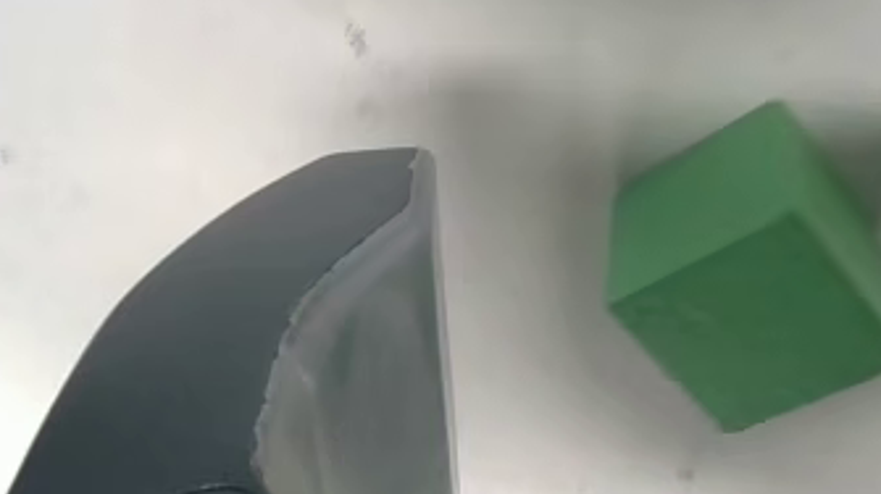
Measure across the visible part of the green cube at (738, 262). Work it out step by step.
Real size: about 5.4 cm
Endpoints: (678, 156), (816, 398)
Size in pixels = sqrt((816 - 678)^2 + (398 - 156)^2) = 279 px
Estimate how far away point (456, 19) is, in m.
0.204
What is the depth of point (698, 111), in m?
0.206
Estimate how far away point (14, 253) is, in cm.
26.9
